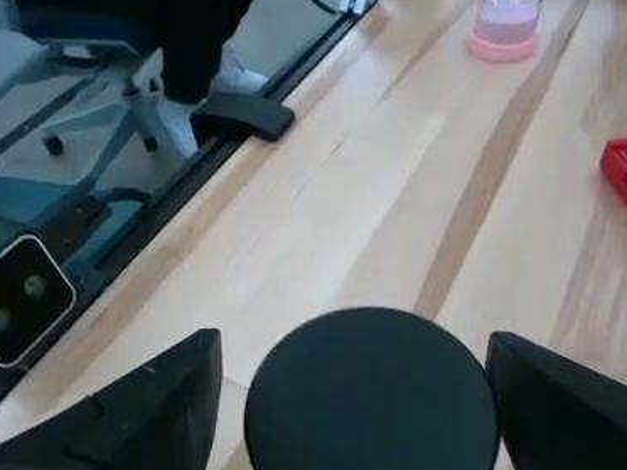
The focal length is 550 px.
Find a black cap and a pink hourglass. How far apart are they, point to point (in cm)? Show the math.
Black cap: at (373, 430), depth ≈ 9.0 cm
Pink hourglass: at (508, 9), depth ≈ 33.2 cm
Gap in the image plane ≈ 21.3 cm
Depth gap = 33.2 − 9.0 = 24.2 cm
Total distance = √(gap in the image plane² + depth gap²) = √(21.3² + 24.2²) = 32.2 cm
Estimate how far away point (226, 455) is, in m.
0.198
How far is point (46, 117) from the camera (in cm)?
154.6
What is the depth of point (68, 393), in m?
0.221
